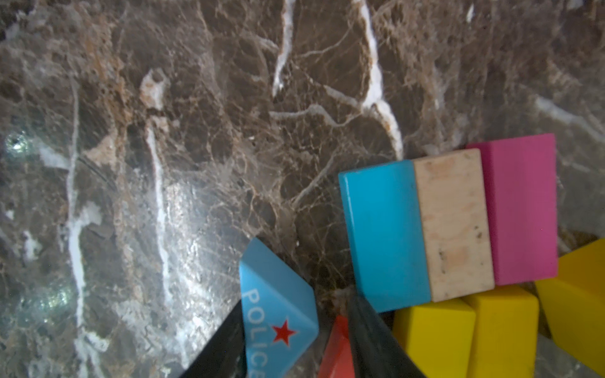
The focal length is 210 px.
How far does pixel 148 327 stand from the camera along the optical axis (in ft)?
0.348

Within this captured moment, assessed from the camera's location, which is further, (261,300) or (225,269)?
(225,269)

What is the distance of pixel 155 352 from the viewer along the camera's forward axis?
0.107 meters

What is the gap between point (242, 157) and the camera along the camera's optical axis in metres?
0.101

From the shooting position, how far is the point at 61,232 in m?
0.101

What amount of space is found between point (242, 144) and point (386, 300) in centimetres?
9.3

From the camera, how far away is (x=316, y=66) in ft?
0.324

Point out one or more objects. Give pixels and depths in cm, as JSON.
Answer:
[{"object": "blue POLICE wedge", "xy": [275, 291], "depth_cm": 7.8}]

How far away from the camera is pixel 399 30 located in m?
0.099

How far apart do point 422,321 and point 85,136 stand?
0.173 metres

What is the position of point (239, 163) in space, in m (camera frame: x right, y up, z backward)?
(-0.030, 0.011, -0.101)

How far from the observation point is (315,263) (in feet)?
0.347

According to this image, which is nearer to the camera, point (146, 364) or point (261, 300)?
point (261, 300)

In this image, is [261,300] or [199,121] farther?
[199,121]

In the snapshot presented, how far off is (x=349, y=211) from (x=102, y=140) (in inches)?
4.63

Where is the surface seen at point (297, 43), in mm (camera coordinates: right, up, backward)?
(-2, 62, -98)

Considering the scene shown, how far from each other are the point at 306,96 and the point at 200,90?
0.049 metres

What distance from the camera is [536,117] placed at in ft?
0.340
